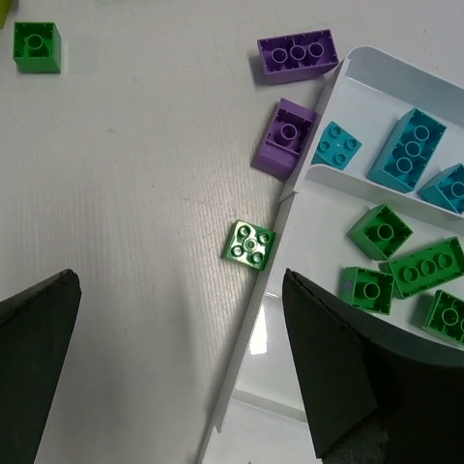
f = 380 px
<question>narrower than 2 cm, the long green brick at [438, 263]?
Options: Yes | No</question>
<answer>No</answer>
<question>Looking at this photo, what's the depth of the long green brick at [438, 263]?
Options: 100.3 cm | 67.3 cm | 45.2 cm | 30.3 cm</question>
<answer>30.3 cm</answer>
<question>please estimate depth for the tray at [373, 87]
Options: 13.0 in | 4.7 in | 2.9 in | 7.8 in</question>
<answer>13.0 in</answer>
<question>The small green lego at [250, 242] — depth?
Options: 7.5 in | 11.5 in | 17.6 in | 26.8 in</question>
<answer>11.5 in</answer>
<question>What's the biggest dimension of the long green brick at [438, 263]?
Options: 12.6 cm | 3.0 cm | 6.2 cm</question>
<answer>6.2 cm</answer>
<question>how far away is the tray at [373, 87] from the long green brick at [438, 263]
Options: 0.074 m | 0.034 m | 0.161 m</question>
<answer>0.161 m</answer>
